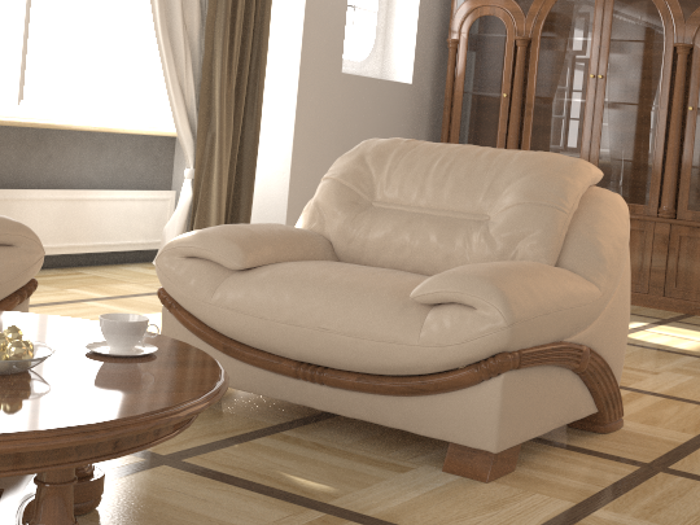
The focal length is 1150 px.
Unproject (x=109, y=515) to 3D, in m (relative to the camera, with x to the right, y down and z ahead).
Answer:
(-0.54, 0.56, 2.70)

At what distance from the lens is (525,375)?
3.22 meters

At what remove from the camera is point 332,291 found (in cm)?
341

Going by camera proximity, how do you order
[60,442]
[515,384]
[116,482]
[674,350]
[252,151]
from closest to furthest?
1. [60,442]
2. [116,482]
3. [515,384]
4. [674,350]
5. [252,151]

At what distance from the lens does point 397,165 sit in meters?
4.02

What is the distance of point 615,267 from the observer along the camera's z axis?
3.67 meters

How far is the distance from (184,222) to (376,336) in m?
3.12

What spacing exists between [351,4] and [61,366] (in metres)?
5.32

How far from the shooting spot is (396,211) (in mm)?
3931

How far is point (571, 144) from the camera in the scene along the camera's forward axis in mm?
7179

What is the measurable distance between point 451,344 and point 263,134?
3.83 metres

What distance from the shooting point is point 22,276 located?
3.66 meters

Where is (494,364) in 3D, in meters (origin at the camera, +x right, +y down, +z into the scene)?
(0.39, 0.27, 3.09)

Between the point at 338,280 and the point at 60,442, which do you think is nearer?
the point at 60,442

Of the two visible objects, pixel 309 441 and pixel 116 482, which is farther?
pixel 309 441

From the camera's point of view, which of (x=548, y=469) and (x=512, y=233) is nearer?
(x=548, y=469)

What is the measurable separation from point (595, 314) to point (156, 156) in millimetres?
4061

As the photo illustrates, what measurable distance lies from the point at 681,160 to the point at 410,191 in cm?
343

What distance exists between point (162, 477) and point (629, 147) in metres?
4.69

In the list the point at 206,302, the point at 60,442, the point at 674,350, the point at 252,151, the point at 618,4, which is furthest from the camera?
the point at 618,4

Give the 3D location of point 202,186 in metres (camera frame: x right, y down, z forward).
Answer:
(-0.78, -0.41, 6.21)

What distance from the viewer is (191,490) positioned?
291 cm

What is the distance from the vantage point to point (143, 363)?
246 cm
